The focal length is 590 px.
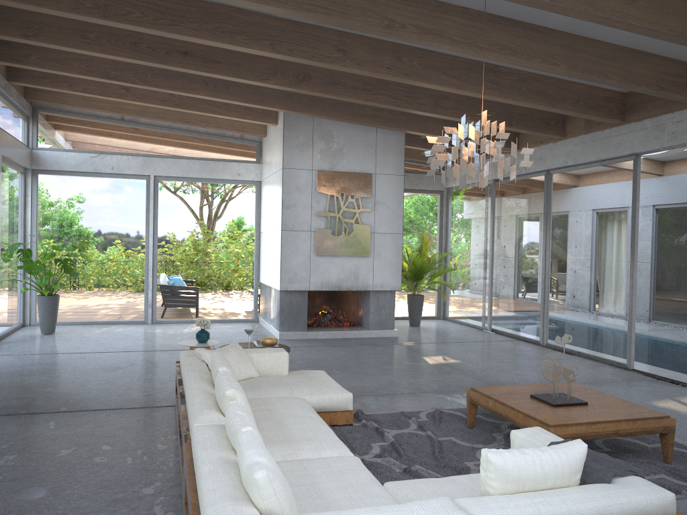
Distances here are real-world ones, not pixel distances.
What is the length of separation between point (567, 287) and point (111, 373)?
635 cm

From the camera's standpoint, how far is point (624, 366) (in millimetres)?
7681

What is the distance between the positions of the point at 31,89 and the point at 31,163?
1.25 meters

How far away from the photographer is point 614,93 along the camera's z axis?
747 centimetres

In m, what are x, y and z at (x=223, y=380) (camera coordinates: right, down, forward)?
(-0.74, 0.76, 3.68)

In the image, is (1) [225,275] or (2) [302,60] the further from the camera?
(1) [225,275]

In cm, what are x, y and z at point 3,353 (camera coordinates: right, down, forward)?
(-439, 124, 769)

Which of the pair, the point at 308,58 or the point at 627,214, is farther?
the point at 627,214

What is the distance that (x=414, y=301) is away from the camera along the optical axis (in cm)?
1110

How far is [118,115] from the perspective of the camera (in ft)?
34.7

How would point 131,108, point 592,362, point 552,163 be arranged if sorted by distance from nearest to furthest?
point 592,362, point 552,163, point 131,108

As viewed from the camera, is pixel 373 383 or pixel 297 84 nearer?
pixel 373 383

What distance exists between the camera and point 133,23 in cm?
581

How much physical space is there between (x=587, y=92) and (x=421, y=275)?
4.65 m

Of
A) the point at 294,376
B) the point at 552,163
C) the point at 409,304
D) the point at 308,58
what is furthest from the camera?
the point at 409,304

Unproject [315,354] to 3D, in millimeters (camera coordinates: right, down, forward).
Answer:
(-381, 1327, 8142)

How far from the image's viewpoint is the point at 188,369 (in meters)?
4.62

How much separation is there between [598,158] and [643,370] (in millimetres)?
2826

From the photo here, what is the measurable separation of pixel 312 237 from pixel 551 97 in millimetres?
4083

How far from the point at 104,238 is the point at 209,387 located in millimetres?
7417

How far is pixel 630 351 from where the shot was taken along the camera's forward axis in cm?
759

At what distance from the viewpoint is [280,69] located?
742 centimetres

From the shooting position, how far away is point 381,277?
385 inches
